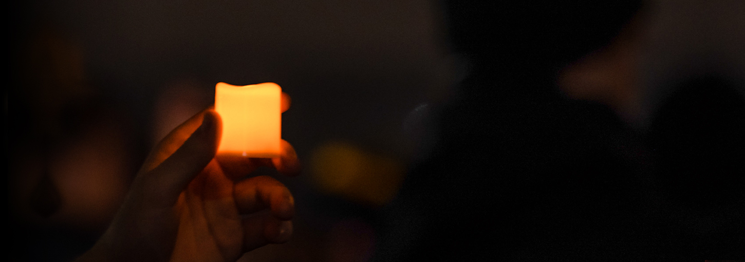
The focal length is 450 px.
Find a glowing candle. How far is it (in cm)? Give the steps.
Pixel: (249, 119)
Edges: (242, 86), (258, 157)
Size in pixels = sqrt((258 - 242)**2 + (157 - 86)**2) = 73 px
Actual size ~ 4.6 cm
Distance = focal length * actual size / size in pixels = 450 * 4.6 / 73 = 28.4 cm
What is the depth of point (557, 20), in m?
0.384
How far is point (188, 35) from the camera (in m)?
0.392
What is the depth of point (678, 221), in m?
0.381
